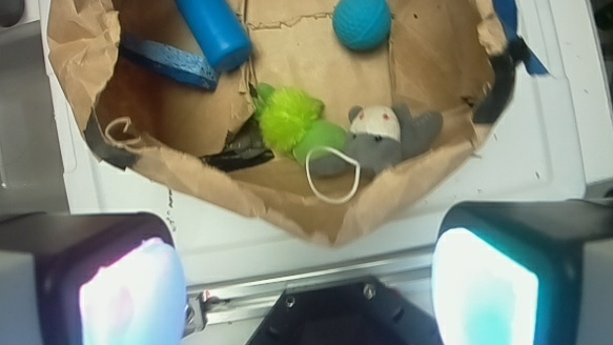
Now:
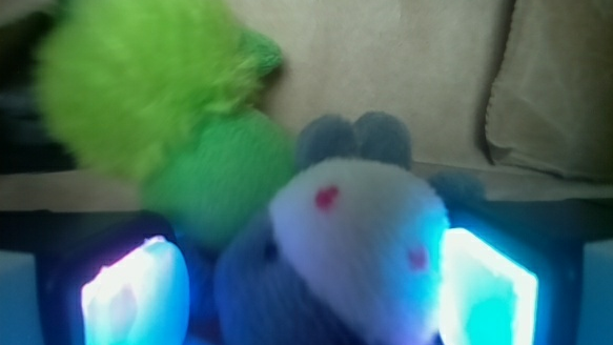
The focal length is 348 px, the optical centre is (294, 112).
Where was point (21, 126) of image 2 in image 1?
[242, 153]
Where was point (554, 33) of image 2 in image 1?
[407, 71]
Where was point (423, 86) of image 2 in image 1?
[371, 101]
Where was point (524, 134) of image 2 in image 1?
[409, 106]
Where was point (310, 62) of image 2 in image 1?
[332, 104]
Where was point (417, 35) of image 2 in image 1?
[364, 84]
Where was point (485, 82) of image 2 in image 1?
[392, 93]
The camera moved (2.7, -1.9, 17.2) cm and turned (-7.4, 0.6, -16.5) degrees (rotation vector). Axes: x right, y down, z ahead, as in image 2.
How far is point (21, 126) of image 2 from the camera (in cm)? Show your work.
Match in image 1: (242, 153)
Lens distortion: too large to triangulate
Depth: about 8.5 cm
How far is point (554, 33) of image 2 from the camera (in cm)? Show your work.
Match in image 1: (407, 71)
Lens distortion: too large to triangulate
Depth: about 8.2 cm
